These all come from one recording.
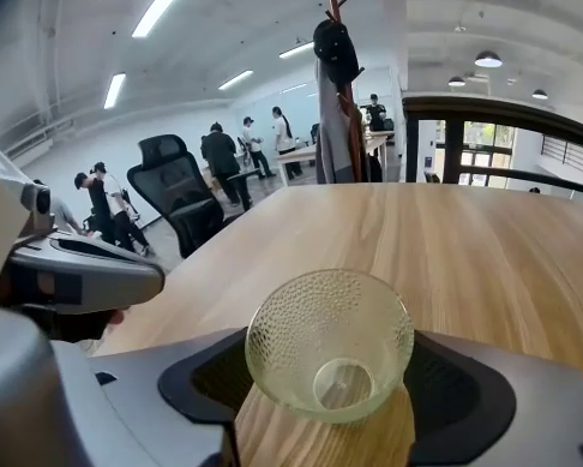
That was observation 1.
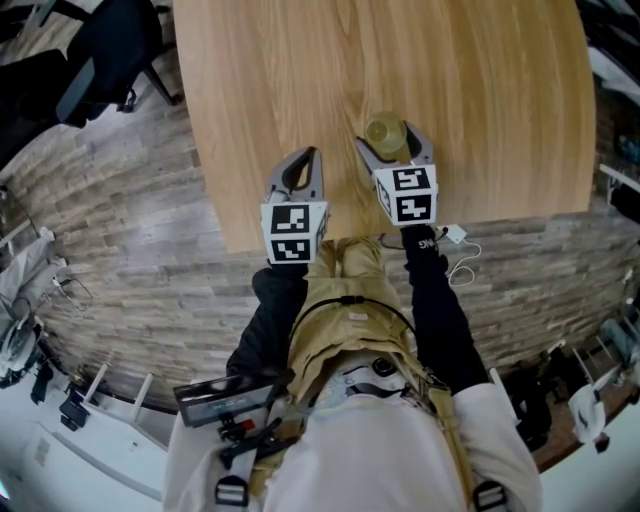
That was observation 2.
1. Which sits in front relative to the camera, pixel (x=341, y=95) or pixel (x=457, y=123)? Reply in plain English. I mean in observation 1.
Pixel (x=457, y=123) is closer.
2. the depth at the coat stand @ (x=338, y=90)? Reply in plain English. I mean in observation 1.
Looks like 0.67 m.
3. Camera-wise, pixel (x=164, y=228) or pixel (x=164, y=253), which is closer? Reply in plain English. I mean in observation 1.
Closer: pixel (x=164, y=253)
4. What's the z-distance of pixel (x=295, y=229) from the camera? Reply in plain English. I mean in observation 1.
Looks like 0.38 m.
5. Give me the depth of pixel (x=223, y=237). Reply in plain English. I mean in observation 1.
Looks like 0.46 m.
